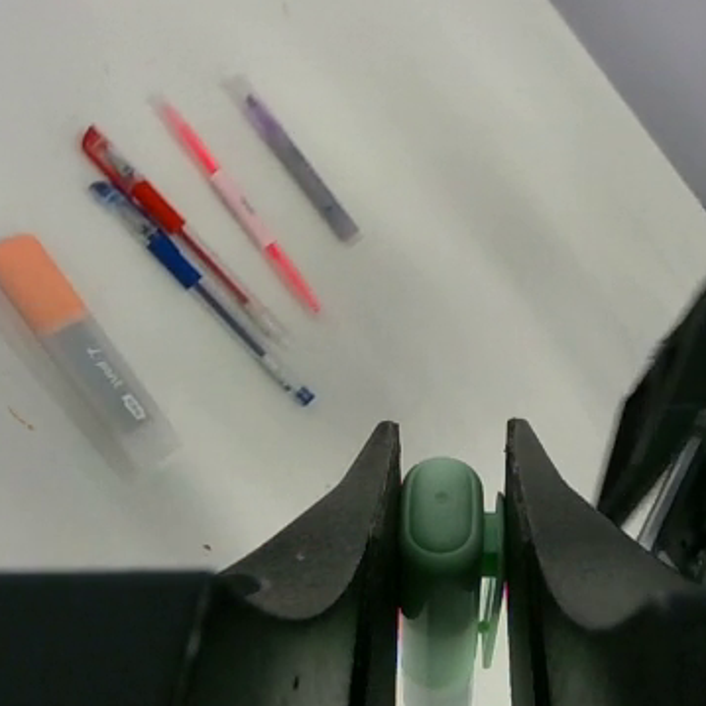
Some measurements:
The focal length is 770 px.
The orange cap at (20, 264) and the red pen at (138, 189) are 7 centimeters apart.
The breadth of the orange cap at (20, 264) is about 2 centimeters.
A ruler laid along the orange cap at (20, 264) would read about 5 centimeters.
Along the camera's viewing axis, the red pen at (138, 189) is 39 centimeters out.
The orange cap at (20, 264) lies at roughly 33 centimeters from the camera.
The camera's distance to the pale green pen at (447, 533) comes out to 12 centimeters.
